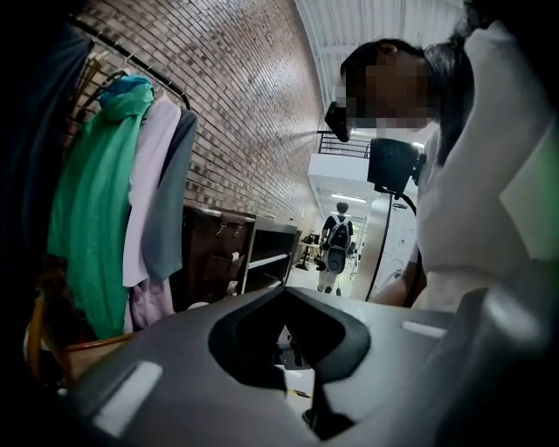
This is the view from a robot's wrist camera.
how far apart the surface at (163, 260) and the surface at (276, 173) 165.4 centimetres
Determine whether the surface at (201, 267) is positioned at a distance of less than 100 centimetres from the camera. Yep
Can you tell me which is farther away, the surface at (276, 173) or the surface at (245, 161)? The surface at (276, 173)
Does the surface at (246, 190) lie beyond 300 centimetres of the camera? Nope
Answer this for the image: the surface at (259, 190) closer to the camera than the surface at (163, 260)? Nope
